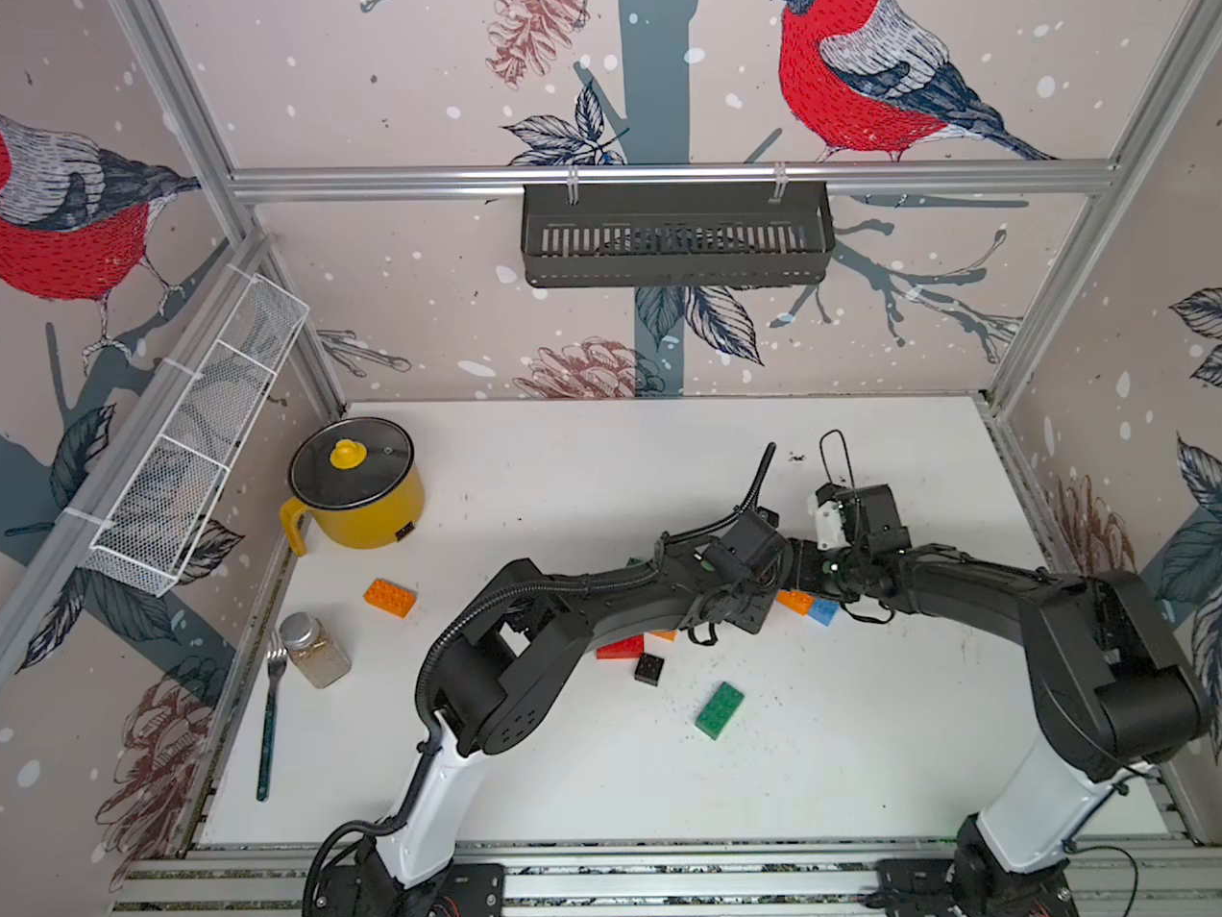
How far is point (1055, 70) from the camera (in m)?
0.857
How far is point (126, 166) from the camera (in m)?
0.791
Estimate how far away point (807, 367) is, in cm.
121.9
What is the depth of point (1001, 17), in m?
0.836
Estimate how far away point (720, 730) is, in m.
0.865
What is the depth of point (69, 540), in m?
0.637
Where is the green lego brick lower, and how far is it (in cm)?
(715, 714), 86.7 cm
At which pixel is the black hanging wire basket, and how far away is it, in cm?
(628, 234), 107.8 cm
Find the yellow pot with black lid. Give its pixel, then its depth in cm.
(358, 482), 98.1 cm
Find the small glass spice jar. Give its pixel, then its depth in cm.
(308, 641), 83.5 cm
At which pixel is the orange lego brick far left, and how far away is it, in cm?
(389, 597), 97.2 cm
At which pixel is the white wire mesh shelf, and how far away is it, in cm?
(205, 414), 90.2 cm
